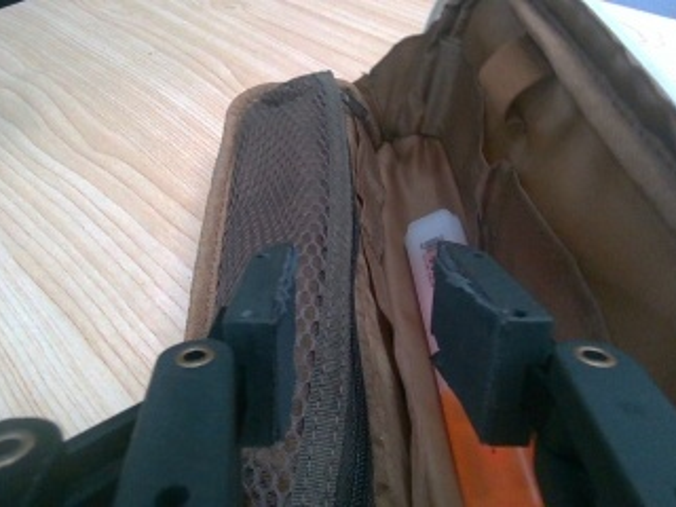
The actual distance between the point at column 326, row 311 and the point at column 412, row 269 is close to 84 millimetres.
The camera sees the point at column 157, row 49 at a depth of 345 millimetres.
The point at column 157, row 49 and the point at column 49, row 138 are 116 millimetres apart.
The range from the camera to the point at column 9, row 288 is 205 millimetres.
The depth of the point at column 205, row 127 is 279 millimetres.
